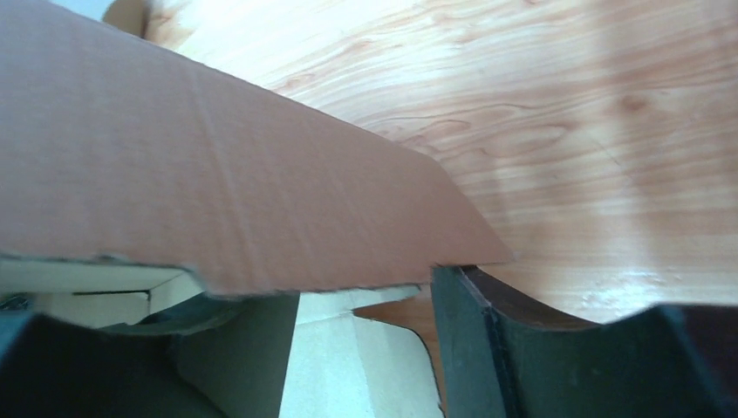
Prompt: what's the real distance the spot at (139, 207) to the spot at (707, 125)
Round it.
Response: 22 centimeters

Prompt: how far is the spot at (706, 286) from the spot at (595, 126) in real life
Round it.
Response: 9 centimeters

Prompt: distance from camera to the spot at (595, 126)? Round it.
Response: 19 centimeters

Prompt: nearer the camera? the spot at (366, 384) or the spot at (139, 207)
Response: The spot at (139, 207)

